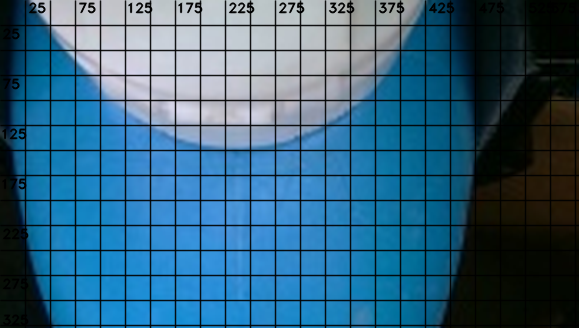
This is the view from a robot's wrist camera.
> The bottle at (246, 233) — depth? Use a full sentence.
From the viewpoint of this photo, the bottle at (246, 233) is 8.0cm away.
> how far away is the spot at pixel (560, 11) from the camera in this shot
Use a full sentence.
Seen from the camera, the spot at pixel (560, 11) lies at a depth of 7.3cm.
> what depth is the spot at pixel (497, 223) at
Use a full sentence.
The distance from the camera to the spot at pixel (497, 223) is 21.3cm.
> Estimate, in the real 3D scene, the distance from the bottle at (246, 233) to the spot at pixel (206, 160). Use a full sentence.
distance from the bottle at (246, 233) to the spot at pixel (206, 160) is roughly 0.9cm
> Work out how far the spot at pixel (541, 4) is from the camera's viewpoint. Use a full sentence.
The range from the camera to the spot at pixel (541, 4) is 7.3cm.
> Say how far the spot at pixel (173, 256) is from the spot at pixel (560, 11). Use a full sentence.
A straight line from the spot at pixel (173, 256) to the spot at pixel (560, 11) would be 5.0cm long.
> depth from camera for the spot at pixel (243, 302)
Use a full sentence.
In this image, the depth of the spot at pixel (243, 302) is roughly 8.3cm.
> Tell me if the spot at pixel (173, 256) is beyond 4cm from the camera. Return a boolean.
true
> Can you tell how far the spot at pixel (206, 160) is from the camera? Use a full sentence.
The range from the camera to the spot at pixel (206, 160) is 7.8cm.
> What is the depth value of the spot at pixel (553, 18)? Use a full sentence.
Looking through the camera, the spot at pixel (553, 18) is about 7.3cm away.
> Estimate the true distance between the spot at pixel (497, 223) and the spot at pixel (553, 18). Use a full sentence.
The actual distance between the spot at pixel (497, 223) and the spot at pixel (553, 18) is close to 14.9cm.
